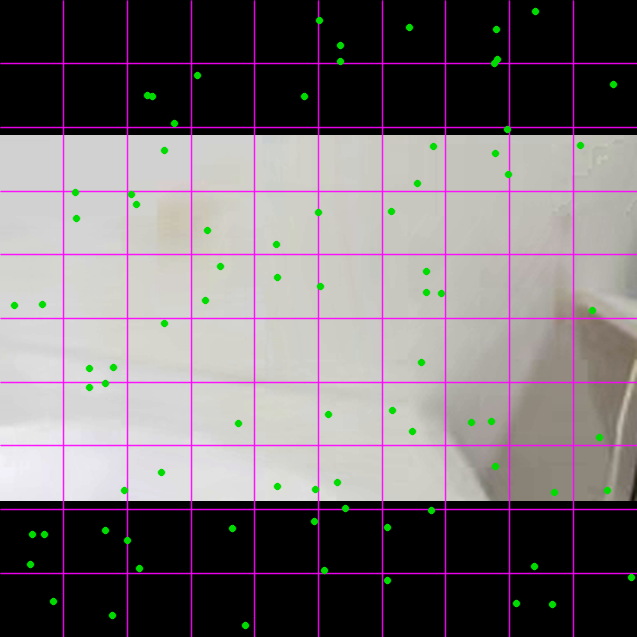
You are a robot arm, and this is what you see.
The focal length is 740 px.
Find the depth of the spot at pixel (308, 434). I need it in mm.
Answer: 640 millimeters.
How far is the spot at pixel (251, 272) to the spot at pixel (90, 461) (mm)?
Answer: 283 millimeters.
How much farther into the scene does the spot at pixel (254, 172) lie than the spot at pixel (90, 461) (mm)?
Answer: 215 millimeters.
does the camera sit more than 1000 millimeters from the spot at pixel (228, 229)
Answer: No.
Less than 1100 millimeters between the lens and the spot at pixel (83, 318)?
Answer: Yes.
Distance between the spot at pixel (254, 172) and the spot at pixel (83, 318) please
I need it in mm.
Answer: 209 millimeters.
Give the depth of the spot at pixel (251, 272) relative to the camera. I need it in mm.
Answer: 726 millimeters.
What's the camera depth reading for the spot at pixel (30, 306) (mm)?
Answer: 716 millimeters.
